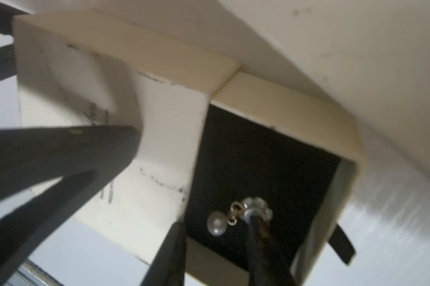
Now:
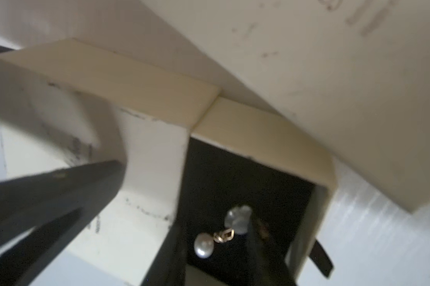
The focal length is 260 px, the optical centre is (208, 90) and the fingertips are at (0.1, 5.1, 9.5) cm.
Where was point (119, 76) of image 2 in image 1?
[138, 45]
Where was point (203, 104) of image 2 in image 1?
[223, 74]
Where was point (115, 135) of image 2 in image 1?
[132, 100]
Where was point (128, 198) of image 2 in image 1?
[142, 168]
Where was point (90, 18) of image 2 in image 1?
out of view
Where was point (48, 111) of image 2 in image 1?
[66, 74]
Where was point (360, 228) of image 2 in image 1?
[383, 218]
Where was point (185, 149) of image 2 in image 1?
[203, 116]
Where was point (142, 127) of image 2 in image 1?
[160, 92]
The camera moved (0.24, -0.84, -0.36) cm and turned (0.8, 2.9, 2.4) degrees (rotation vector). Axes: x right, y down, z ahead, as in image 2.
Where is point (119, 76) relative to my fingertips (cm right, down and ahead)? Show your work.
Same point in image 1: (138, 45)
Lens distortion: small, but non-square pixels can throw off triangulation
Depth ≈ 9.7 cm
Right of the camera = (x − centre x) × depth / focal length = (119 − 208) × 9.7 / 260 = -3.3 cm
Down from the camera = (y − centre y) × depth / focal length = (76 − 90) × 9.7 / 260 = -0.5 cm
From the fingertips = (right, down, depth) − fingertips = (-3.3, -0.5, 9.7) − (0.1, 5.1, 9.5) = (-3.4, -5.6, 0.2) cm
Between the fingers? no
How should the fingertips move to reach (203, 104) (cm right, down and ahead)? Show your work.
Same point in image 1: (223, 74)
Lens distortion: small, but non-square pixels can throw off triangulation
Depth ≈ 9.3 cm
Right of the camera = (x − centre x) × depth / focal length = (203 − 208) × 9.3 / 260 = -0.2 cm
Down from the camera = (y − centre y) × depth / focal length = (104 − 90) × 9.3 / 260 = 0.5 cm
From the fingertips = (right, down, depth) − fingertips = (-0.2, 0.5, 9.3) − (0.1, 5.1, 9.5) = (-0.3, -4.6, -0.2) cm
Between the fingers? no
